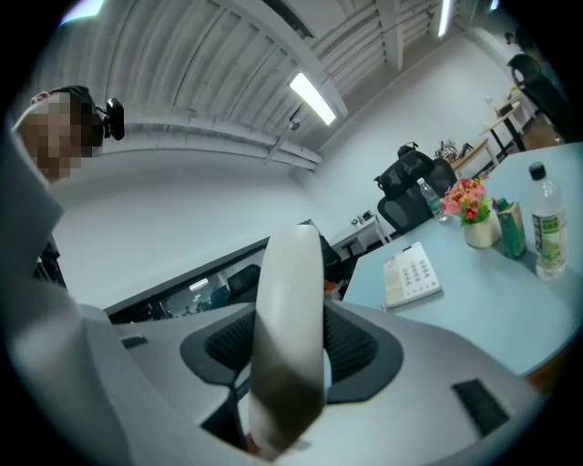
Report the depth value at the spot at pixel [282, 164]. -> 3.31 m
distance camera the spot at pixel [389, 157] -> 2.13 m
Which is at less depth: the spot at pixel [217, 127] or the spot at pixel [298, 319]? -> The spot at pixel [298, 319]
